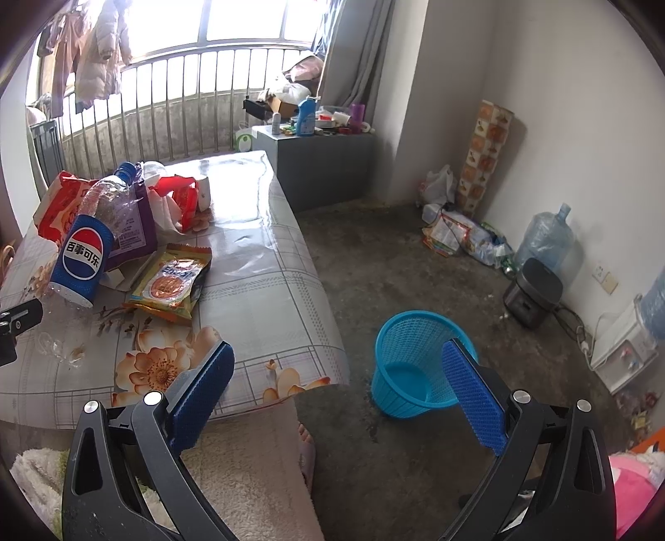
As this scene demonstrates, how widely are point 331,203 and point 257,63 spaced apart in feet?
5.339

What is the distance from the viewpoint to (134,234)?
234mm

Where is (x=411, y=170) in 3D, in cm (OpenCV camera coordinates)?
(41.9, -60.9, 138.2)

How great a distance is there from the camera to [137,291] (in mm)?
219

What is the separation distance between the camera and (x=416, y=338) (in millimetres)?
673

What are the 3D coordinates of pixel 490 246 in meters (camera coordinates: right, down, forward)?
(0.793, -0.144, 1.186)

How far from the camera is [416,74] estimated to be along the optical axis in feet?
3.170

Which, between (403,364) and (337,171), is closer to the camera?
(403,364)

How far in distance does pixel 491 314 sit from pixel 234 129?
2449mm

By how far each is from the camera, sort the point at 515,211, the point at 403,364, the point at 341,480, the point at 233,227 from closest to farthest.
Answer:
the point at 233,227 < the point at 341,480 < the point at 403,364 < the point at 515,211

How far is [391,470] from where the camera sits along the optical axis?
507 millimetres

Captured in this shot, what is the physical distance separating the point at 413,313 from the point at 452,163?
1292 mm

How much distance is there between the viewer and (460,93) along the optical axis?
1124 mm

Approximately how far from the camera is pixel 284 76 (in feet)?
4.209

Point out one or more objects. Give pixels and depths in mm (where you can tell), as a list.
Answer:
- black cooker (532,296): 821 mm
- grey cabinet (324,162): 1193 mm
- bottle (83,258)
- blue bin (416,366): 726 mm

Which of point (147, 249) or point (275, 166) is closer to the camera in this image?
point (147, 249)

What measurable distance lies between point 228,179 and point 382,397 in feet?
2.010

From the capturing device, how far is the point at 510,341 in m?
0.848
